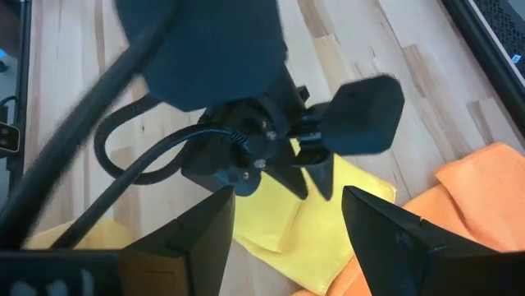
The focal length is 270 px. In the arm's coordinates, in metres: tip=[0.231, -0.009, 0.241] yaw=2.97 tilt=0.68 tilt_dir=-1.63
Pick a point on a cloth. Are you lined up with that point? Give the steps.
Cloth: at (289, 230)
Spot straight below the gripper: (288, 224)
Gap right in the image ≈ 0.000 m
Gap up in the image ≈ -0.007 m
Image right, in the arm's axes = (cos(yaw), sin(yaw)) = (cos(2.97), sin(2.97)) = (-0.985, 0.171)
Image up, in the arm's axes = (-sin(yaw), cos(yaw)) = (-0.171, -0.985)
Move = gap right * image right + gap up * image up = 0.000 * (-0.985, 0.171) + (-0.007) * (-0.171, -0.985) = (0.001, 0.007) m
New position = tip + move = (0.231, -0.009) + (0.001, 0.007) = (0.232, -0.002) m
Length of the move = sqrt(0.001^2 + 0.007^2) = 0.007 m
Lined up (within 0.02 m)? 0.007 < 0.02, so yes
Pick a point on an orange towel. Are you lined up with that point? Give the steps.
Orange towel: at (472, 205)
Spot straight below the gripper: (288, 224)
Gap right in the image ≈ 0.219 m
Gap up in the image ≈ 0.022 m
Image right, in the arm's axes = (cos(yaw), sin(yaw)) = (cos(2.97), sin(2.97)) = (-0.985, 0.171)
Image up, in the arm's axes = (-sin(yaw), cos(yaw)) = (-0.171, -0.985)
Move = gap right * image right + gap up * image up = 0.219 * (-0.985, 0.171) + 0.022 * (-0.171, -0.985) = (-0.219, 0.016) m
New position = tip + move = (0.231, -0.009) + (-0.219, 0.016) = (0.012, 0.007) m
Length of the move = sqrt((-0.219)^2 + 0.016^2) = 0.220 m
Lined up (within 0.02 m)? 0.220 >= 0.02, so no
